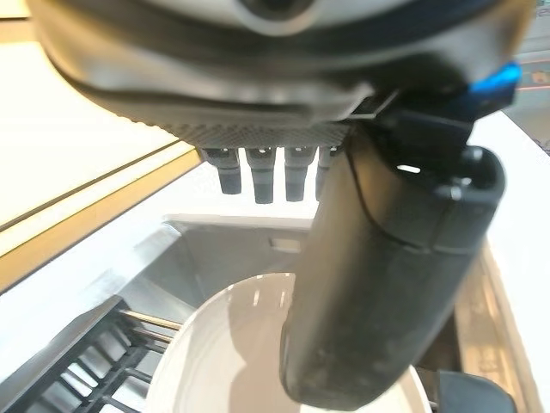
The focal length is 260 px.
<question>Depth reading at the surface at (208, 312)?
A: 10.5 cm
B: 111.0 cm
C: 23.0 cm
D: 50.6 cm</question>
<answer>C: 23.0 cm</answer>
<question>Which object, the surface at (375, 298) or the surface at (247, 224), has more distance to the camera?
A: the surface at (375, 298)
B: the surface at (247, 224)</question>
<answer>B: the surface at (247, 224)</answer>
<question>please estimate depth for the surface at (288, 331)
A: 9.8 cm
B: 3.2 cm
C: 5.6 cm</question>
<answer>A: 9.8 cm</answer>
